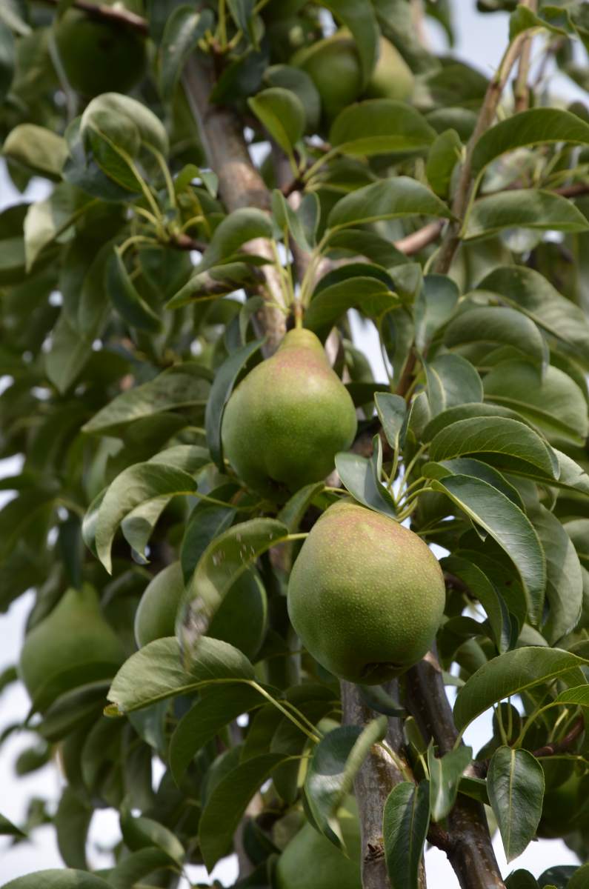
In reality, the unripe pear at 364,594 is 7.4 centimeters wide.
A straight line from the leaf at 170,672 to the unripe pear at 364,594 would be 10.8 centimeters long.
